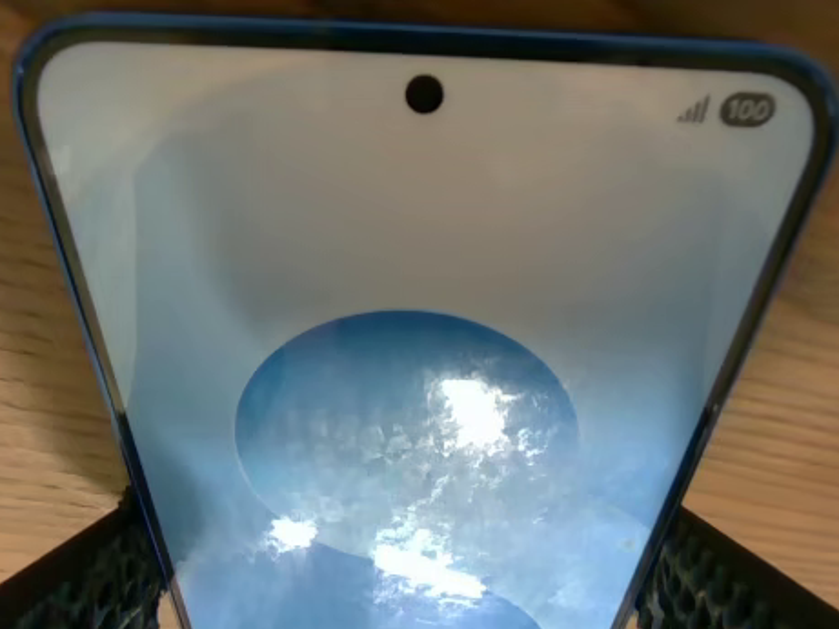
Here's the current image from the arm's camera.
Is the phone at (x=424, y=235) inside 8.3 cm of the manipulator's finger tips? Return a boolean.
true

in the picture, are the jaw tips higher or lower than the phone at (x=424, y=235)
lower

